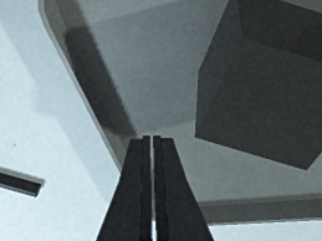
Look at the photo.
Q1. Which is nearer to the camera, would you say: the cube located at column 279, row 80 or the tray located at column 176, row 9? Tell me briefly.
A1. The cube is closer to the camera.

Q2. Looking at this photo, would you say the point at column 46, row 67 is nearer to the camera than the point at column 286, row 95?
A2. no

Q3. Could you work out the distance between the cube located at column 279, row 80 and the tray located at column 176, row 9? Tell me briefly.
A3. It's about 63 mm.

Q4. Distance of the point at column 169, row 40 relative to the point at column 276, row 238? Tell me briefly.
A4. ~183 mm

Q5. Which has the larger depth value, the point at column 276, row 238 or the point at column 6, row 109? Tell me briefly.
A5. The point at column 276, row 238 is further.

